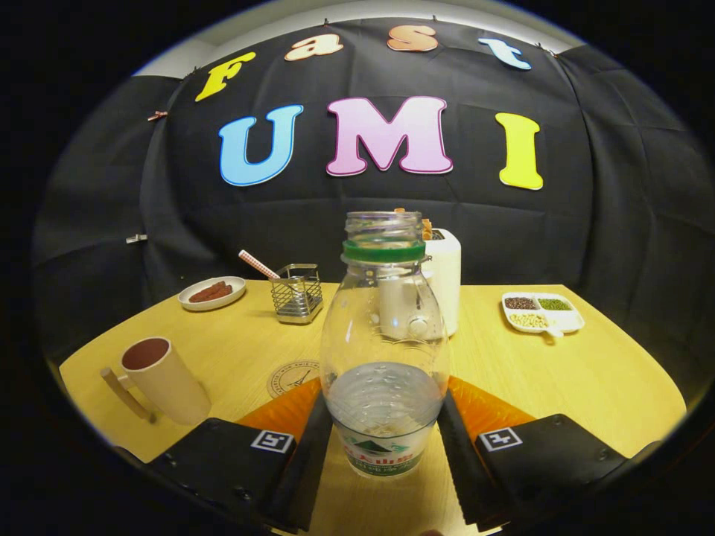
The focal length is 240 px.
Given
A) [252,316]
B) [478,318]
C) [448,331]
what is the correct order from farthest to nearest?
[252,316] > [478,318] > [448,331]

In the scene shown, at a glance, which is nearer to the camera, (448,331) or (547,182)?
(448,331)

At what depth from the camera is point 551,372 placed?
212 millimetres

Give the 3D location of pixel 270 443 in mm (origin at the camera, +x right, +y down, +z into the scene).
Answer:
(-34, 71, 61)

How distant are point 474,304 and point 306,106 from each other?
0.79 meters

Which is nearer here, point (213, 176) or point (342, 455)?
point (342, 455)

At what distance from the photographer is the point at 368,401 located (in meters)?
0.09

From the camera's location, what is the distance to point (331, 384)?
0.10 metres

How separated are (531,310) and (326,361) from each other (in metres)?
0.41

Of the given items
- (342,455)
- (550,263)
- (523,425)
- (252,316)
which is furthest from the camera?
(550,263)

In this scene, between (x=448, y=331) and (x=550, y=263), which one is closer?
(x=448, y=331)

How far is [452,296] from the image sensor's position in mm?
317

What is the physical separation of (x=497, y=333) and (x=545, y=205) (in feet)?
1.72

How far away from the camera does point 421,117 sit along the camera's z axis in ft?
1.78

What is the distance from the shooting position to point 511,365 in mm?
250

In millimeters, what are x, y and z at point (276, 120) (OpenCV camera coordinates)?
(-276, -540, 616)

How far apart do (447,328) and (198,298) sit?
59.6 centimetres

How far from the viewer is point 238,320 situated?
0.45m

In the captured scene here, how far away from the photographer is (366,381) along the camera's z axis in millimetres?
89

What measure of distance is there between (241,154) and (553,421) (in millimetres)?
925

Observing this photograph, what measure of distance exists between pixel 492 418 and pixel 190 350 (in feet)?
1.45

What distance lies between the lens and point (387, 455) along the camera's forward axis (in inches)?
3.55

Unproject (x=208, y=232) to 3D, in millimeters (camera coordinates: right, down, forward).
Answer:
(-558, -155, 783)
